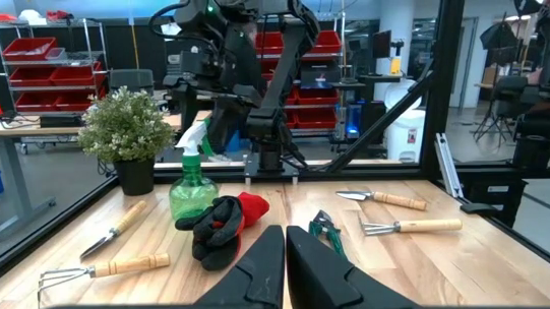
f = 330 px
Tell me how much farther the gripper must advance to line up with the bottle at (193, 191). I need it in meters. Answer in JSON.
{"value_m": 0.389}
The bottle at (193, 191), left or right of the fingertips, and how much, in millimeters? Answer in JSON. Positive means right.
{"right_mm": -110}
